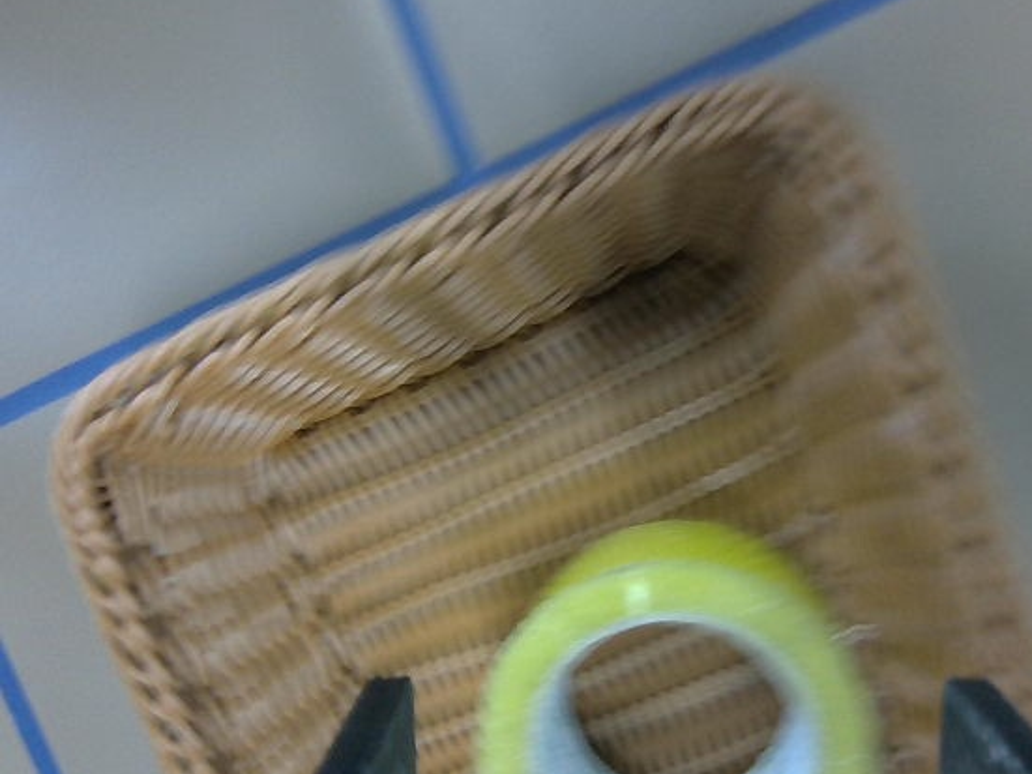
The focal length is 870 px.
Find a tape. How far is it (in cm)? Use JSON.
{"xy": [688, 572], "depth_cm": 24.4}
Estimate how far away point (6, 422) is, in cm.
32.0
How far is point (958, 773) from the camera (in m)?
0.139
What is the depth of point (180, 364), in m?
0.250
